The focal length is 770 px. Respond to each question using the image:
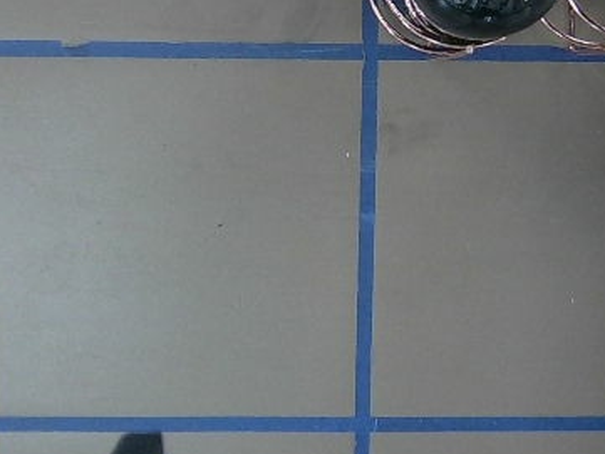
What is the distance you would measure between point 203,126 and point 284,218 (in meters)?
0.076

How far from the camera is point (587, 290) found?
0.493 metres

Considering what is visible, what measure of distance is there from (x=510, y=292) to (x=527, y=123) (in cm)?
10.9

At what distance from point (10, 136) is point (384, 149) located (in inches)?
9.12

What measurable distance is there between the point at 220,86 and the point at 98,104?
0.250 ft

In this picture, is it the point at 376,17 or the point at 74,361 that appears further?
the point at 74,361

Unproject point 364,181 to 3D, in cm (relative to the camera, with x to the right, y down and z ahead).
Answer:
(3.9, -2.8, 48.5)

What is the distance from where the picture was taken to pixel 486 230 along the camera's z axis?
488 millimetres

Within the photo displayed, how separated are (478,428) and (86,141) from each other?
310mm

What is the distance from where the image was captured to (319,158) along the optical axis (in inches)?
19.02

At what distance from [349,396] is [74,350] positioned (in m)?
0.177

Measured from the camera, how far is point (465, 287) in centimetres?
49.5

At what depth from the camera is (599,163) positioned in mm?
478

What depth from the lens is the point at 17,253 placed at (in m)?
0.500

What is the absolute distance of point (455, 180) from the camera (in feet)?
1.584

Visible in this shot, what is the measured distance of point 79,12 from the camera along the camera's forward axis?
47.2cm

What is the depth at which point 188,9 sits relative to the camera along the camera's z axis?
1.539 feet

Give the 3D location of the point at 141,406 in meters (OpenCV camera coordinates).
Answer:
(-0.102, 0.114, 0.515)

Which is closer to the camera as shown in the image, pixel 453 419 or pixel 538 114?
pixel 538 114

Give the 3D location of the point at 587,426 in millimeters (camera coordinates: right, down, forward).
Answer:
(186, 130, 509)
